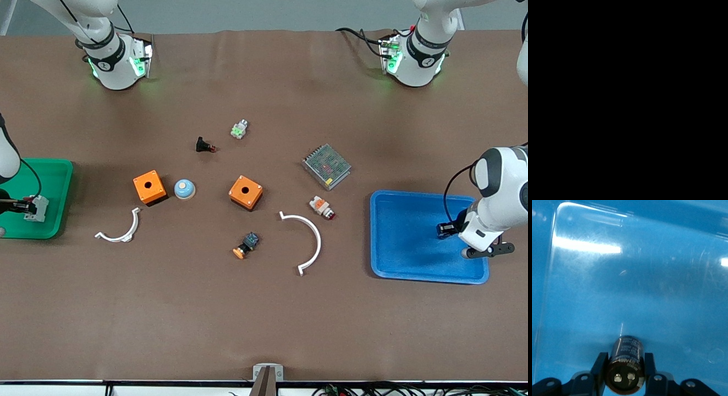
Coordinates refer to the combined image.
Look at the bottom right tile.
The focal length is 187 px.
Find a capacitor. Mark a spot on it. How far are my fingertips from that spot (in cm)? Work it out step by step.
Where the fingertips would meet: at (625, 370), depth: about 16.4 cm
Capacitor: at (624, 363), depth: about 13.5 cm
Ahead = object depth - fingertip depth = 13.5 - 16.4 = -2.9 cm
Right of the fingertips: about 0.1 cm
Down from the fingertips: about -1.6 cm
Straight-line distance = sqrt(ahead^2 + right^2 + down^2) = sqrt((-2.9)^2 + 0.1^2 + (-1.6)^2) = 3.3 cm
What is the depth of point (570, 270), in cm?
16.5
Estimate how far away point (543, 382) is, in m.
0.108
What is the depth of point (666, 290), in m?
0.170
